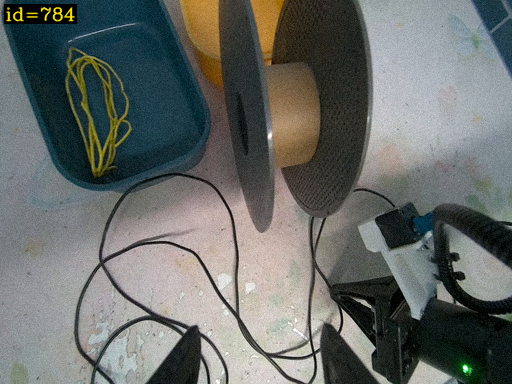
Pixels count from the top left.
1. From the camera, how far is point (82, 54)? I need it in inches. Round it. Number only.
12
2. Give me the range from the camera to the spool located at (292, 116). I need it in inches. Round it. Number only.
7
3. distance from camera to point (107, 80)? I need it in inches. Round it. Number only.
12
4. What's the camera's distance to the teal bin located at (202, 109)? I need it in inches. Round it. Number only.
10
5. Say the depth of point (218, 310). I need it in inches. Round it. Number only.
11
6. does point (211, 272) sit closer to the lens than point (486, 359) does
No
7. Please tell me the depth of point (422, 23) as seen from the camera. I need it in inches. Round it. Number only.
17
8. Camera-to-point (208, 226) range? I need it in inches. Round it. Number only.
11
